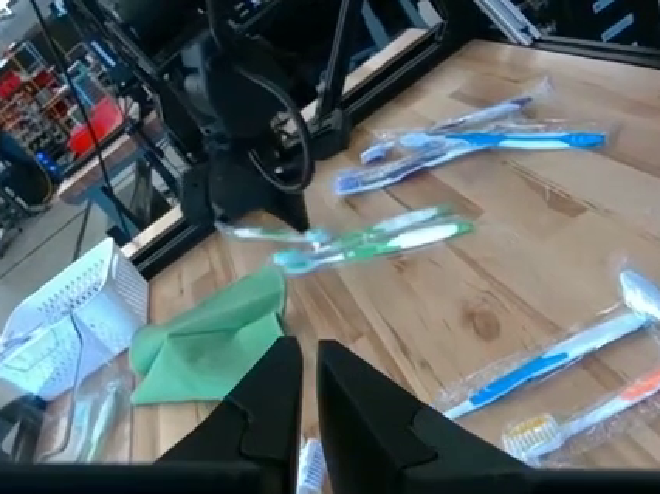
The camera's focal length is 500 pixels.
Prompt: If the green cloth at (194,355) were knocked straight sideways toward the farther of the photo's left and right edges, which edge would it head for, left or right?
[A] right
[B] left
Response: [A] right

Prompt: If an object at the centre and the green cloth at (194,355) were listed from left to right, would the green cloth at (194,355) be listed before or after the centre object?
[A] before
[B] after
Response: [A] before

